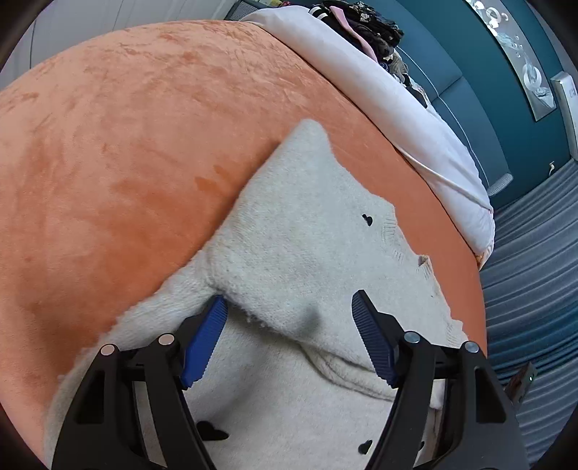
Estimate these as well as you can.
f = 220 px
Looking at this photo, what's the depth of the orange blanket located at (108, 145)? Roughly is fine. 5 inches, roughly.
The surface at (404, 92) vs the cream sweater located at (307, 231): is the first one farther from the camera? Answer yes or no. Yes
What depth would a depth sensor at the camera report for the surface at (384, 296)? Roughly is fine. The surface at (384, 296) sits about 9 inches away.
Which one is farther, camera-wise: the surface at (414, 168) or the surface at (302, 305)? Probably the surface at (414, 168).
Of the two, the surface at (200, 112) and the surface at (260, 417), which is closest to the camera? Closer: the surface at (260, 417)
